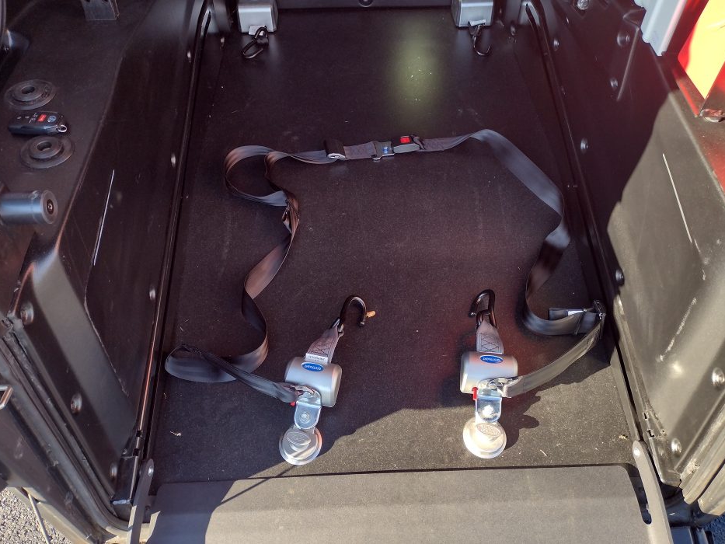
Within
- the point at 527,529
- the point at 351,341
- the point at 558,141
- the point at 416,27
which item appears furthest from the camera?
the point at 416,27

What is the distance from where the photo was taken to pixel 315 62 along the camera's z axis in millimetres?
1968

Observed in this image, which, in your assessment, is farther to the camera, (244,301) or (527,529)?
(244,301)

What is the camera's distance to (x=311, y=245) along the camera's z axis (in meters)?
1.49

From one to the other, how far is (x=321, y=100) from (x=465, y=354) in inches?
36.4

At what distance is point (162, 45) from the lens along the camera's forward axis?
144 cm

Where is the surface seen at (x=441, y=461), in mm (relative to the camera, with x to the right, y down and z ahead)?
(136, 325, 1156)

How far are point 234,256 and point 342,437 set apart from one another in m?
0.49

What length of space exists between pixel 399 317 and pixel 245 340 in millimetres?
307

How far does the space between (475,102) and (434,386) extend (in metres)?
0.90

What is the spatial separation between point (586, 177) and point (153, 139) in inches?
36.4

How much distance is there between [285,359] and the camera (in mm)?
1296

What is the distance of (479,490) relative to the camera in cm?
111

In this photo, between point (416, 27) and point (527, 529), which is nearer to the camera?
point (527, 529)

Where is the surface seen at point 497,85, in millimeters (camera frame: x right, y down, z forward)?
(380, -524, 1889)

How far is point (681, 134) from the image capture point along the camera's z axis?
1056mm

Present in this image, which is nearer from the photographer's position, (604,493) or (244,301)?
(604,493)

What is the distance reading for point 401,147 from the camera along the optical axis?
1678 mm

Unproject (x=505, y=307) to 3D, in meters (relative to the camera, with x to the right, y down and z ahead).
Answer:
(0.29, 0.07, 1.37)

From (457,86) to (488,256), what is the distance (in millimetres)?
636

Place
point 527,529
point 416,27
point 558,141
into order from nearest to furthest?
point 527,529 → point 558,141 → point 416,27

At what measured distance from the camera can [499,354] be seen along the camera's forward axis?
4.04 ft

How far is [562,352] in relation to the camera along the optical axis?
131cm
